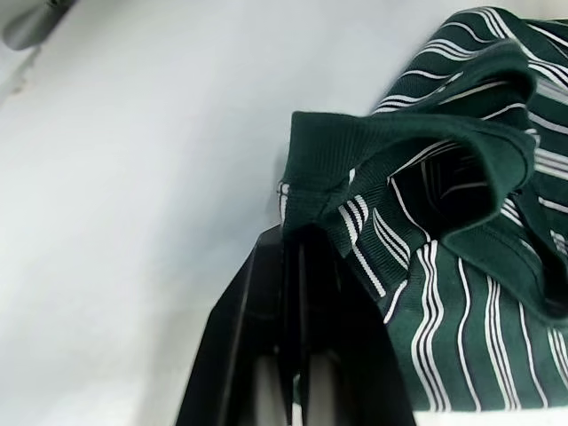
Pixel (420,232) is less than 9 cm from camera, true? no
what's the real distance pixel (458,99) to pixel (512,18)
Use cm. roughly 10.5 cm
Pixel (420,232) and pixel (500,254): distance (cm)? roughly 4.3 cm
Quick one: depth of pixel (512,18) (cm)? roughly 17.5 cm
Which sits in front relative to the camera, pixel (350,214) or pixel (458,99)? pixel (350,214)
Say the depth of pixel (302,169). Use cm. roughly 7.9 cm
